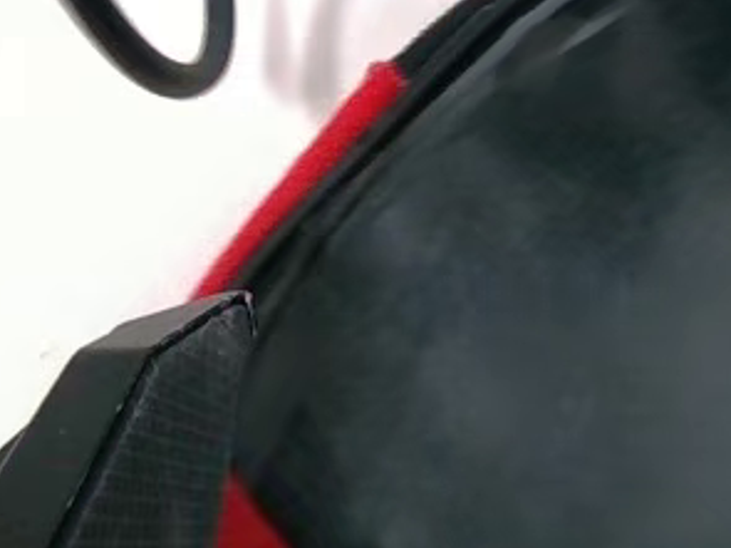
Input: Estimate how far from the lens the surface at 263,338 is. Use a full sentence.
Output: The camera is separated from the surface at 263,338 by 112 mm.
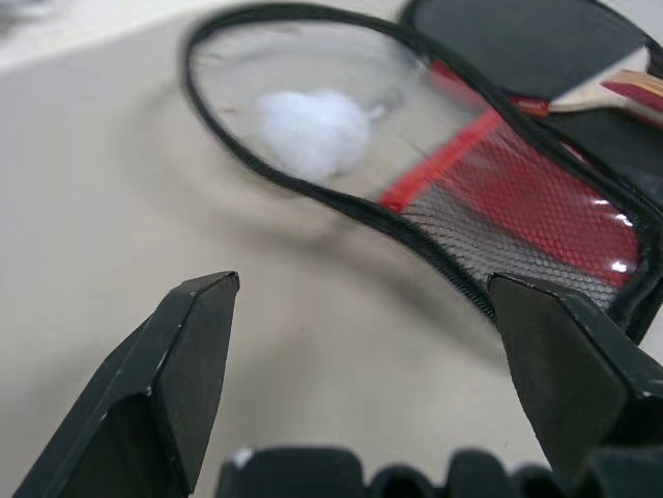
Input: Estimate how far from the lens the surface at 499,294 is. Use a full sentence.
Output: The camera is separated from the surface at 499,294 by 100 mm.
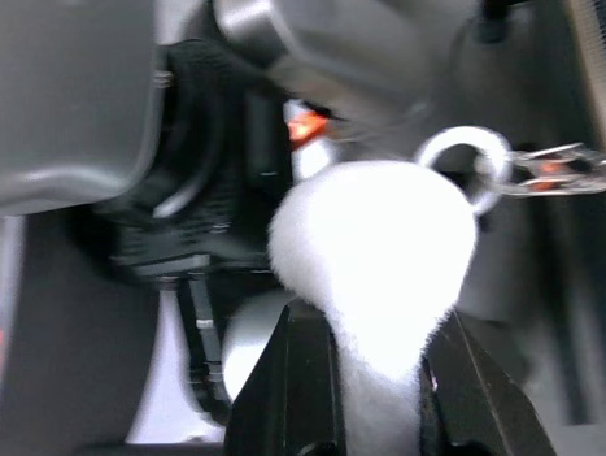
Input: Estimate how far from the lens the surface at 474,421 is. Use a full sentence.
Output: The camera is separated from the surface at 474,421 by 61 mm.
